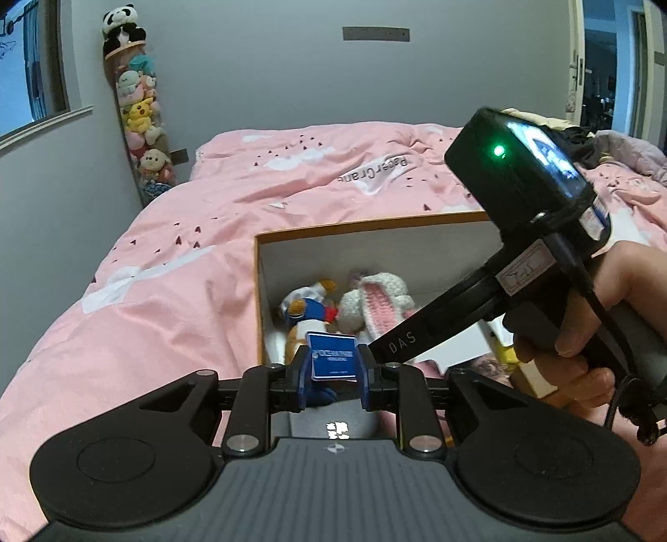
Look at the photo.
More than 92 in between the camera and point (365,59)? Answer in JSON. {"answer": false}
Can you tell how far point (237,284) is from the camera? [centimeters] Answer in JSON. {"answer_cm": 35}
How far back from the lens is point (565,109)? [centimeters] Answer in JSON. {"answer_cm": 137}
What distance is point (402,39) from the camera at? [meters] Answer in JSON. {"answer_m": 1.47}
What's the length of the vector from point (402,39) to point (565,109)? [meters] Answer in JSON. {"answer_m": 1.15}
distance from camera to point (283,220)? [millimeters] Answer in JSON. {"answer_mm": 456}
